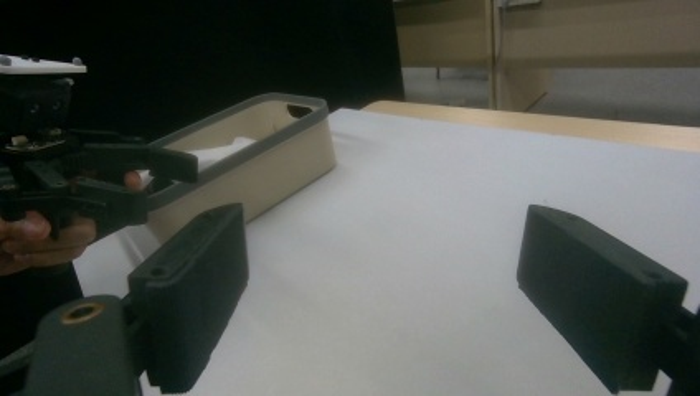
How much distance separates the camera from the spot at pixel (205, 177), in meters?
0.377 meters
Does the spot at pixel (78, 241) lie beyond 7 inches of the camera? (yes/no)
yes
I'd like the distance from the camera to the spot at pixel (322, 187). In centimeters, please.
46.6 centimeters
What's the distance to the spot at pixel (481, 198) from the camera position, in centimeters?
36.7 centimeters
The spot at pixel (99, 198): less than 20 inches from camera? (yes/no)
yes
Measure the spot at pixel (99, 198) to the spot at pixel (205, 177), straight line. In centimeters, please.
16.2 centimeters
